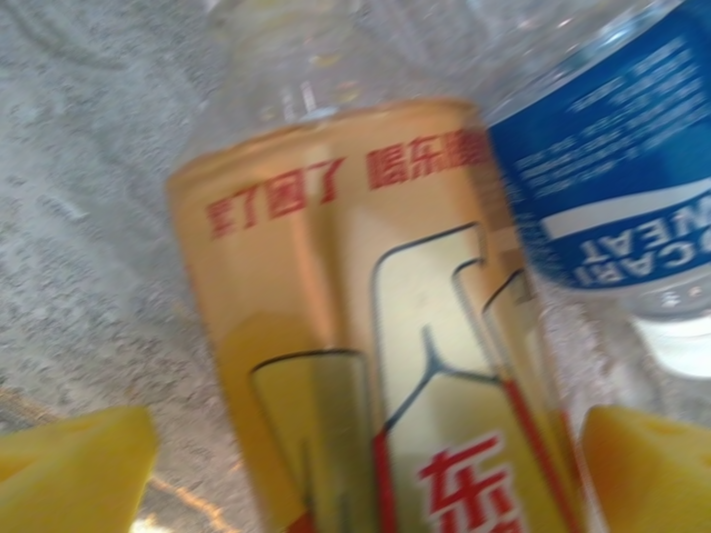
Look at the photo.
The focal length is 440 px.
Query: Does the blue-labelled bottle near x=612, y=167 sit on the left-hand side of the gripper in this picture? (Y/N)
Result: N
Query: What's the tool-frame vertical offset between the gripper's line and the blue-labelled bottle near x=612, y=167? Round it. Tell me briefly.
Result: Looks like 2 inches up.
